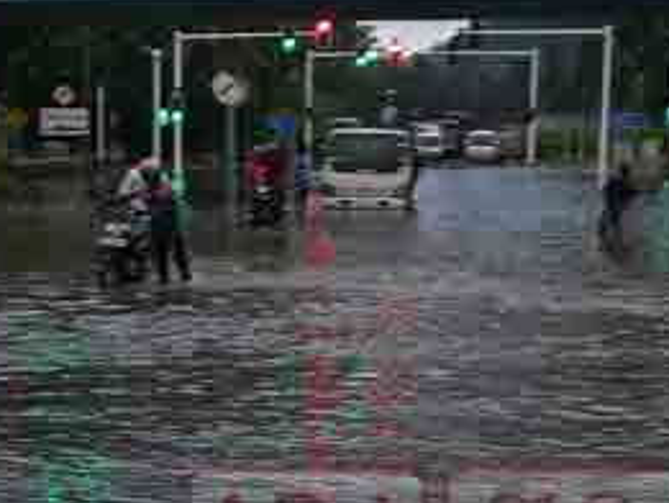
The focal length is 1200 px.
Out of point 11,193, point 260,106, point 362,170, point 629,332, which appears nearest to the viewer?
point 629,332

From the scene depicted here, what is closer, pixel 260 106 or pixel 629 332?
pixel 629 332

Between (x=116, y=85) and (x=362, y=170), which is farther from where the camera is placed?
(x=116, y=85)

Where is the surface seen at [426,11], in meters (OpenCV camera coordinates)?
(2.50, -6.60, 33.44)

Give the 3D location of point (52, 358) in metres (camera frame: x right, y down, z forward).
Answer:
(-2.33, 0.89, 9.80)

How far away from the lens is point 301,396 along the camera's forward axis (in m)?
8.61

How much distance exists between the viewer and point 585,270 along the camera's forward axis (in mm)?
16801

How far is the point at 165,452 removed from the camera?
700cm

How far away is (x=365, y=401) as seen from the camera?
847cm

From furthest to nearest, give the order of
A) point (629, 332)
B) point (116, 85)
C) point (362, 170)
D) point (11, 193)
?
point (116, 85) > point (11, 193) > point (362, 170) > point (629, 332)

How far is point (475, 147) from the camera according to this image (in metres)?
73.9

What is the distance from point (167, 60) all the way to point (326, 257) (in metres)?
43.3

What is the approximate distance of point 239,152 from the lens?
65035mm

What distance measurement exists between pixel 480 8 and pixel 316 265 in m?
16.7

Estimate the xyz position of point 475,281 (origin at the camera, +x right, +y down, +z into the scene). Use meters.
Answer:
(1.74, 0.36, 15.46)

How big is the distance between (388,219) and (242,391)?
18063mm

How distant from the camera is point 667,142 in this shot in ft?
221

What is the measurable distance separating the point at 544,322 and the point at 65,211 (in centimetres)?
1910

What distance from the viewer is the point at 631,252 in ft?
63.8

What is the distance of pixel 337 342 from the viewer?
10845 mm

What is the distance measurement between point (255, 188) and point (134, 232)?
32.8 ft

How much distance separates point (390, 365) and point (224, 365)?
1334 millimetres

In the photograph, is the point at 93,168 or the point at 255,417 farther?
the point at 93,168
